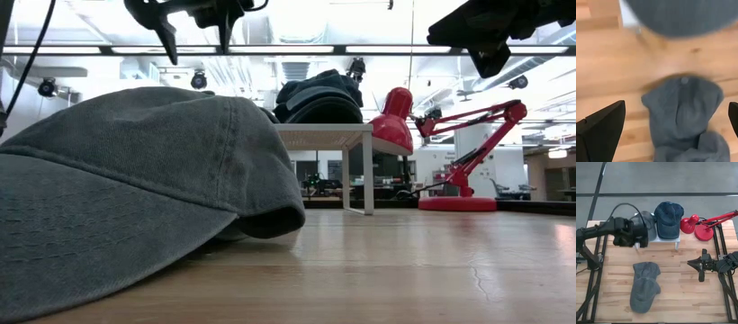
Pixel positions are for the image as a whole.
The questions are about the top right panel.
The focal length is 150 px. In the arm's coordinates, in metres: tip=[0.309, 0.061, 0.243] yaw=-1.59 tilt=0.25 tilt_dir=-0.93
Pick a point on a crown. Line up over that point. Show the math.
Crown: at (684, 80)
Where the gripper would land: (649, 70)
Error right in the picture: about 0.085 m
Error up in the picture: about -0.027 m
Picture right, in the arm's axes = (cos(yaw), sin(yaw)) = (cos(-1.59), sin(-1.59)) = (-0.019, -1.000)
Picture up, in the arm's axes = (-sin(yaw), cos(yaw)) = (1.000, -0.019)
Move = error right * picture right + error up * picture up = 0.085 * (-0.019, -1.000) + (-0.027) * (1.000, -0.019) = (-0.029, -0.084) m
New position = tip + move = (0.309, 0.061) + (-0.029, -0.084) = (0.280, -0.023) m
Length of the move = sqrt((-0.029)^2 + (-0.084)^2) = 0.089 m
Lined up before moving (within 0.02 m)? 0.089 >= 0.02, so no
